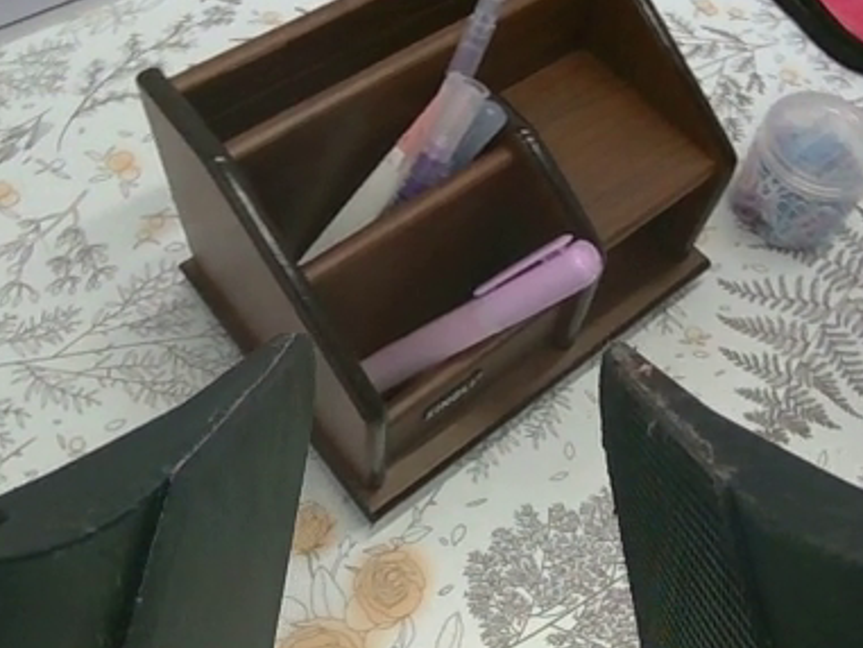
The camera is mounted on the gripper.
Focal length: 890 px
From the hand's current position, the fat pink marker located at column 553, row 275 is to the right.
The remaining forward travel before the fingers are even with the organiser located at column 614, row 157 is 17.5 cm.
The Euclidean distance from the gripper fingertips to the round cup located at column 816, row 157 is 31.6 cm.
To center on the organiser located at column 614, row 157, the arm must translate right.
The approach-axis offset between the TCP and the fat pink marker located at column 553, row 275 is 10.9 cm.
